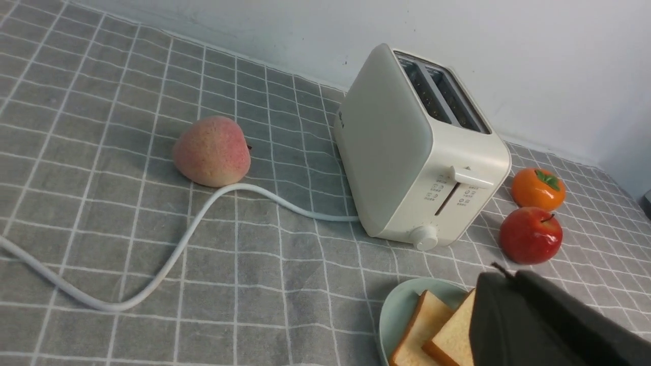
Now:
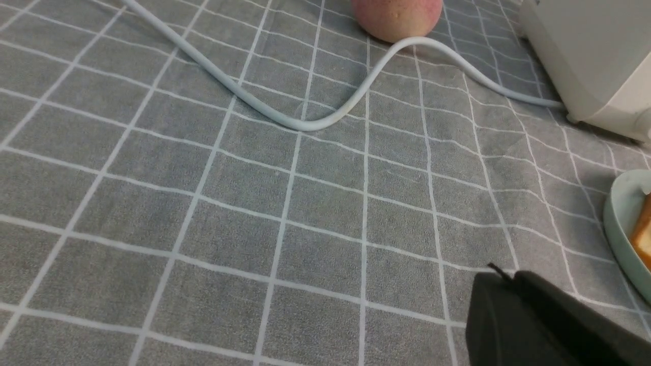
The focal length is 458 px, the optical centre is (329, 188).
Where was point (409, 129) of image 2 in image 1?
[221, 280]
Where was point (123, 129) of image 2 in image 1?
out of view
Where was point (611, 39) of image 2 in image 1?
[386, 173]
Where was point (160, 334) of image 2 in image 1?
out of view
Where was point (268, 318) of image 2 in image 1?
out of view
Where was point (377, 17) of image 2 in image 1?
[193, 175]
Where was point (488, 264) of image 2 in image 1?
out of view
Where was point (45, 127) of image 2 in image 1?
out of view
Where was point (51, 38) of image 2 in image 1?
out of view
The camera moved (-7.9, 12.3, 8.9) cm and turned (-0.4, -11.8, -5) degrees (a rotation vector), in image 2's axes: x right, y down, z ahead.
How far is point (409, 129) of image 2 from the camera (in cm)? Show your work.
Same point in image 1: (221, 280)
Lens distortion: small
With the camera's turn undone = (221, 280) rotated by (0.4, 11.8, 5) degrees = (310, 269)
Parallax in y = 269 − 129 = 140 px
Pixels from centre = 269 − 188 = 81 px
Depth = (focal length × move down − pixels from centre × move ahead) / parallax = (458 × 12.3 − 81 × 8.9) / 140 = (5633.4 − 720.9) / 140 = 4912.5 / 140 = 35.1 cm
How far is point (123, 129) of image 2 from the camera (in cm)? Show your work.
Same point in image 1: out of view, so can't triangulate
Depth by eye ≈ 24.9 cm
